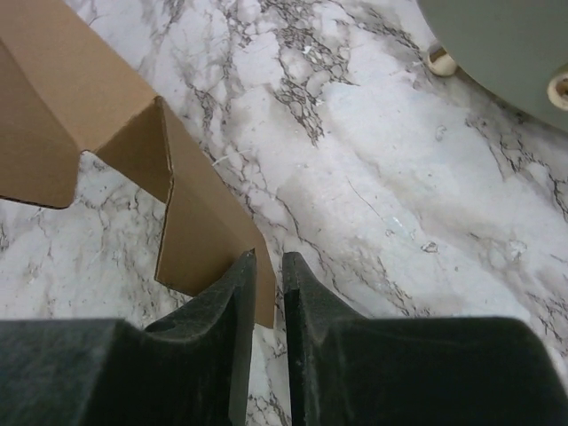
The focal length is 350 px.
> Need to know if point 177,276 is further from the camera than point 115,385.
A. No
B. Yes
B.
> Am I right that point 353,258 is closer to the camera than point 126,104, or not?
A. No
B. Yes
A.
> Please compare point 20,117 and point 512,48 and say which is nearer to the camera.
A. point 20,117
B. point 512,48
A.
